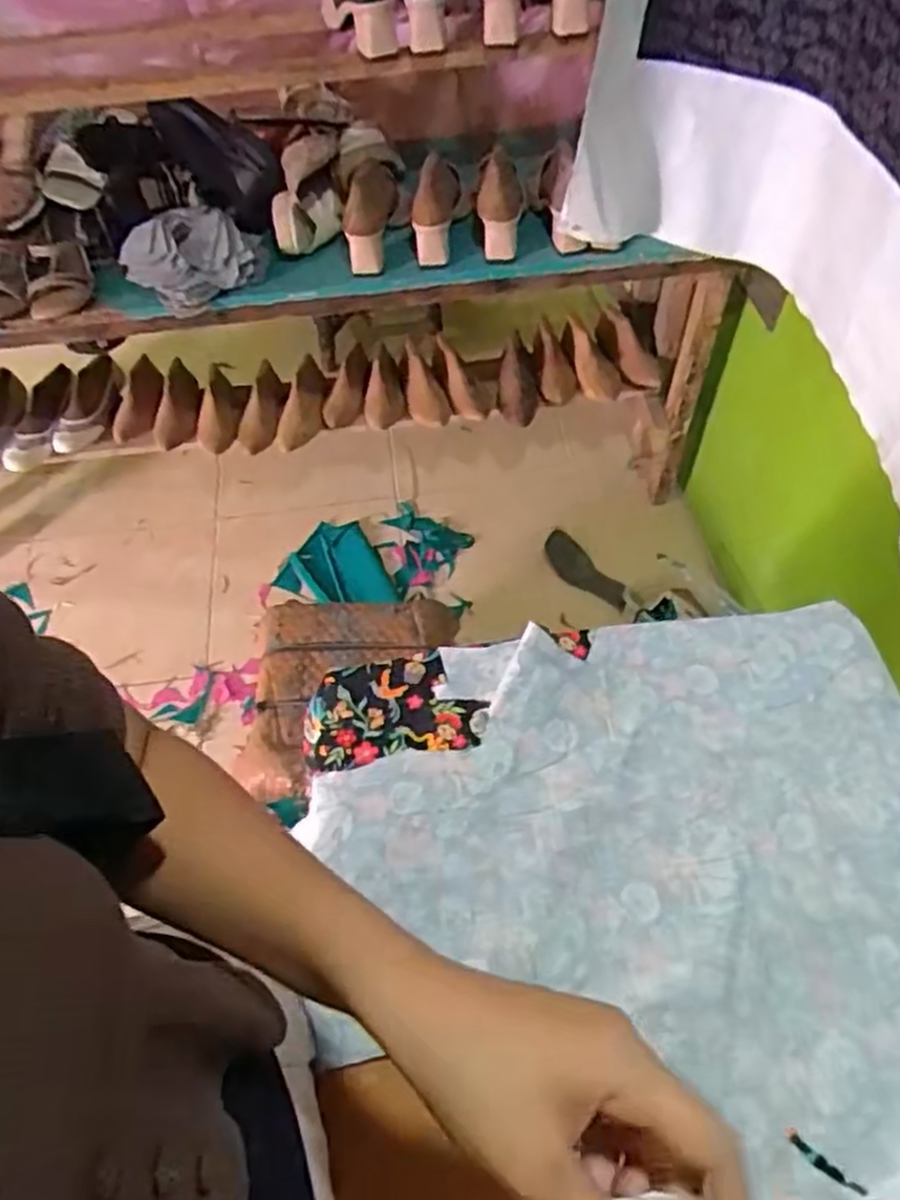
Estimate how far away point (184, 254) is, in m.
1.135
